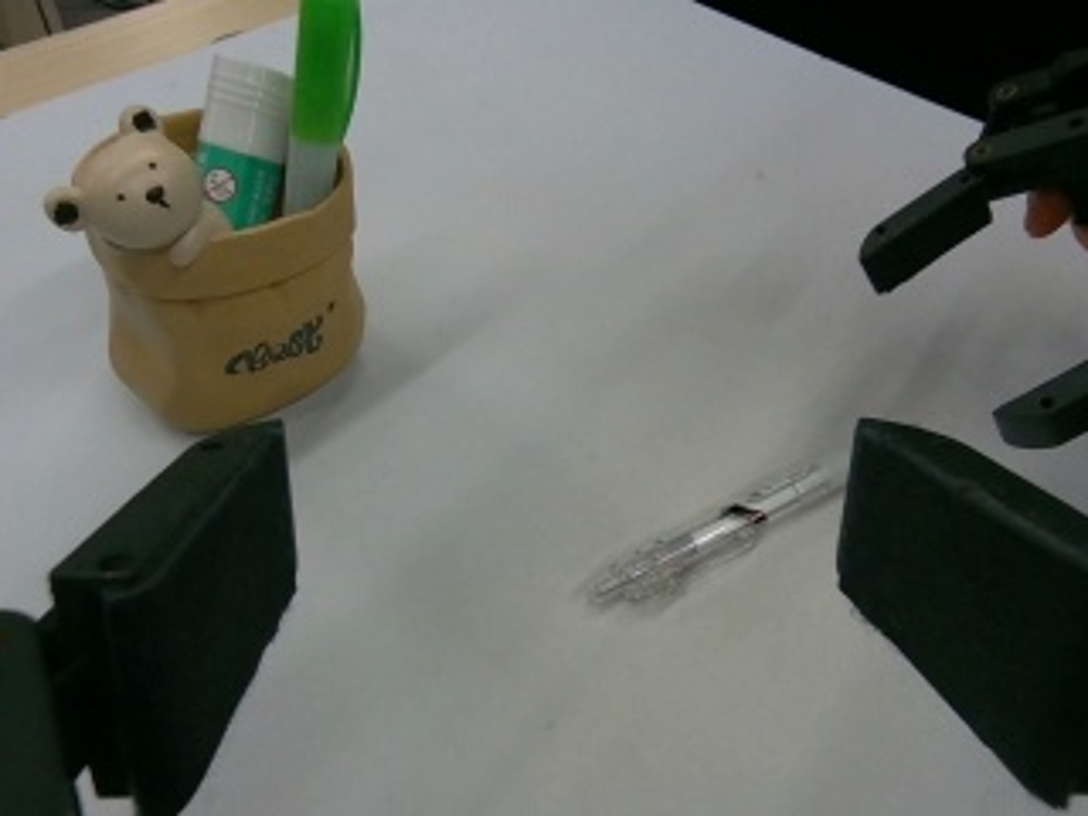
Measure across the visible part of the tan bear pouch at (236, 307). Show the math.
Actual size ≈ 8.0 cm
Opposite edges: (111, 352), (352, 267)
Apparent size = √((352 − 111)² + (352 − 267)²) = 256 px
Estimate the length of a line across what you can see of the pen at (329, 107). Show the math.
Actual size ≈ 1.5 cm
Opposite edges: (295, 105), (352, 109)
Apparent size = √((352 − 295)² + (109 − 105)²) = 57 px
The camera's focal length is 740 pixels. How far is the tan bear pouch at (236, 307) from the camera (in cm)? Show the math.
Depth = focal length × actual size ÷ apparent size = 740 × 8.0 ÷ 256 = 23.1 cm
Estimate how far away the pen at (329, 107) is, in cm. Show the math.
Depth = focal length × actual size ÷ apparent size = 740 × 1.5 ÷ 57 = 19.5 cm
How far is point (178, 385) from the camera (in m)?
0.224
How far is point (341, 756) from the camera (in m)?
0.191
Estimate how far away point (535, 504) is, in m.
0.244
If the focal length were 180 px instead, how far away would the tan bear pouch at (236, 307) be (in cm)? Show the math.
Depth = focal length × actual size ÷ apparent size = 180 × 8.0 ÷ 256 = 5.6 cm
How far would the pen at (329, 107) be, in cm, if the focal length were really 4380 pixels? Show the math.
Depth = focal length × actual size ÷ apparent size = 4380 × 1.5 ÷ 57 = 115.3 cm
